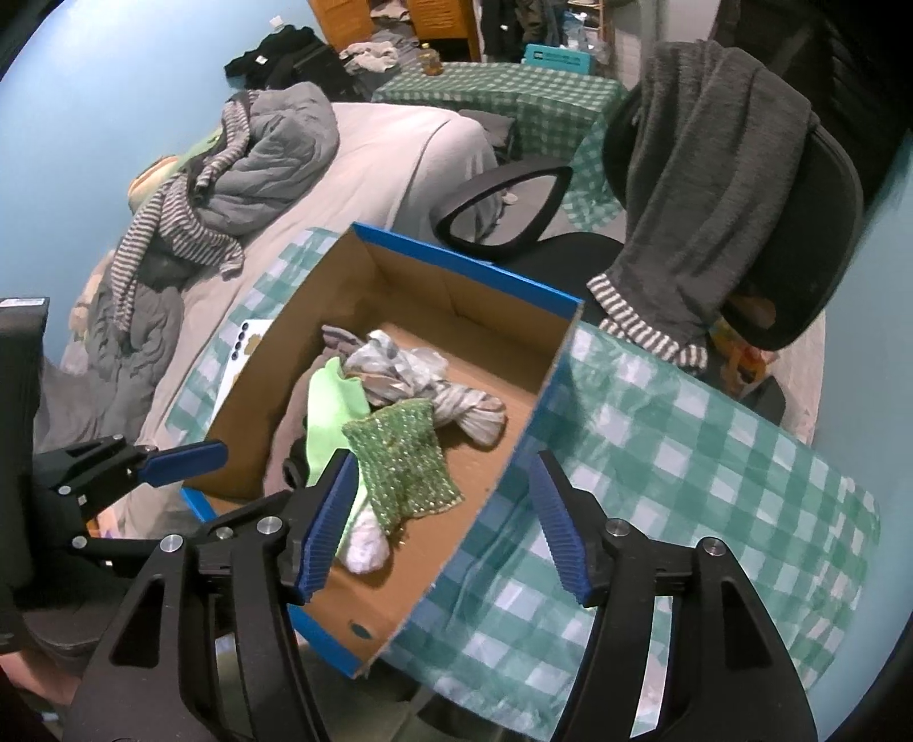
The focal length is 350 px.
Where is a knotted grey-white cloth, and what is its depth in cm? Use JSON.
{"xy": [391, 374], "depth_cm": 28.5}
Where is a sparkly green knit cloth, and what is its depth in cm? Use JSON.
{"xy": [394, 444], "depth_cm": 28.3}
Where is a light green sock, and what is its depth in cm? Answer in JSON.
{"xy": [337, 400], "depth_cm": 28.4}
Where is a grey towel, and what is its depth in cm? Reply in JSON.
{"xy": [692, 173], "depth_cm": 36.0}
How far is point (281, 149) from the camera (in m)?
0.79
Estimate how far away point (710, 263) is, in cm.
41.1
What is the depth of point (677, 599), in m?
0.07
